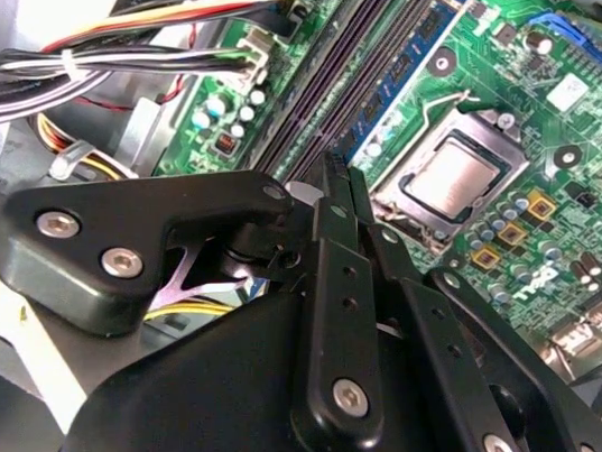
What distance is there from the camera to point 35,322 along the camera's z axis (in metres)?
0.071

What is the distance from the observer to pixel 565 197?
211mm

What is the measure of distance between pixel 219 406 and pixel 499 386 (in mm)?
70

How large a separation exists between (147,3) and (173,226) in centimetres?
7.7

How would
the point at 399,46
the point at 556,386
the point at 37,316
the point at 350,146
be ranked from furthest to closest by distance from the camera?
the point at 350,146, the point at 399,46, the point at 556,386, the point at 37,316

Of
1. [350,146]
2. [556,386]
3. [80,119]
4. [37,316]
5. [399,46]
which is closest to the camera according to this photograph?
[37,316]

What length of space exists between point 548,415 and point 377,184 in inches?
5.31

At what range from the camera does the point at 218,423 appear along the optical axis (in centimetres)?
6.1

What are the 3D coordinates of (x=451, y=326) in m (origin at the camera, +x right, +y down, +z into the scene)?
(0.032, 0.021, 0.094)

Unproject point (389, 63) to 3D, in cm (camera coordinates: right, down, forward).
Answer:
(3.6, -6.6, 17.9)

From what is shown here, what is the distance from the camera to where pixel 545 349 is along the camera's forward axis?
10.36 inches

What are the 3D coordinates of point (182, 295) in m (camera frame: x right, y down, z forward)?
(-0.028, 0.016, 0.104)

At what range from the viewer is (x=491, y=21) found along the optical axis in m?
0.168

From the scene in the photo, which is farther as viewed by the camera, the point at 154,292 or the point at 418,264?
the point at 418,264

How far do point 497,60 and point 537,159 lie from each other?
5.2 centimetres

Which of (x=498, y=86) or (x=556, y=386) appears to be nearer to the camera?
(x=556, y=386)

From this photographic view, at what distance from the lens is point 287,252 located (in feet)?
0.374

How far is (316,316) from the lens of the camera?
8.0 centimetres

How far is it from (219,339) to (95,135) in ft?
0.617

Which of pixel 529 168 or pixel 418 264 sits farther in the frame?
pixel 418 264

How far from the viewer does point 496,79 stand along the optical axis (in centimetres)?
18.1

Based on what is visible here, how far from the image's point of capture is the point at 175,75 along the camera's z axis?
201 mm

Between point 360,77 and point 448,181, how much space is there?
0.063m
